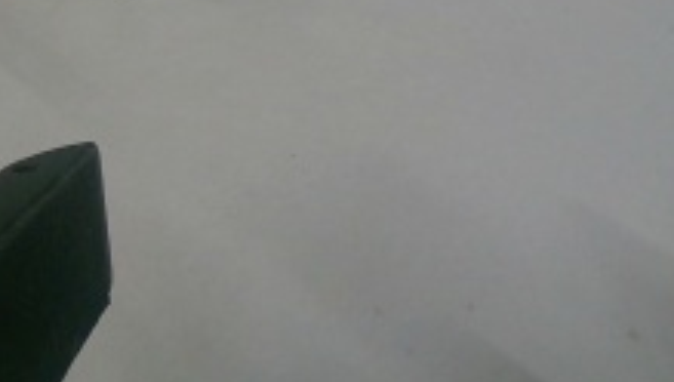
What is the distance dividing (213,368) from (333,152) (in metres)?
0.056

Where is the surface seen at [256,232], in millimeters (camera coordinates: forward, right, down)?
(142, -17, 8)

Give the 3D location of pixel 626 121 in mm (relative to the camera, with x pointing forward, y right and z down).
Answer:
(160, 69, -17)

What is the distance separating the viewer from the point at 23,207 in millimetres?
70

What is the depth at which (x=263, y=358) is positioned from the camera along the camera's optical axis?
0.408 ft

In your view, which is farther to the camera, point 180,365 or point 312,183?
point 312,183

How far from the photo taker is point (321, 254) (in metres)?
0.138

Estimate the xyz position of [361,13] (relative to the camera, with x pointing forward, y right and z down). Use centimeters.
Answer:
(18.8, 0.7, -5.1)

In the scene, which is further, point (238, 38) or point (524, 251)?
point (238, 38)

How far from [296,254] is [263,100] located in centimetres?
4.7

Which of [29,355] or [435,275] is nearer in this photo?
[29,355]

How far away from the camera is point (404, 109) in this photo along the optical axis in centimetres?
16.4

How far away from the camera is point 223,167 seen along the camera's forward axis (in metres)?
0.153

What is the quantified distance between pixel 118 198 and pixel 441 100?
80 mm

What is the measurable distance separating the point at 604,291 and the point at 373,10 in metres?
0.099

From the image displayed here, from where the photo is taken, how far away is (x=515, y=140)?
15.7cm

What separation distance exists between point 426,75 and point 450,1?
1.31 inches

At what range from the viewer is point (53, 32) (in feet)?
0.608

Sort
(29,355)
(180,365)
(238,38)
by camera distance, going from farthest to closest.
(238,38) → (180,365) → (29,355)

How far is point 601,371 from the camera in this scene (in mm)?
123

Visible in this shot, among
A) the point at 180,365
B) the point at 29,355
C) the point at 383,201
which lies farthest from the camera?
the point at 383,201

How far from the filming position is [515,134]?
0.517ft

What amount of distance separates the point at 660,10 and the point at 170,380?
0.160m
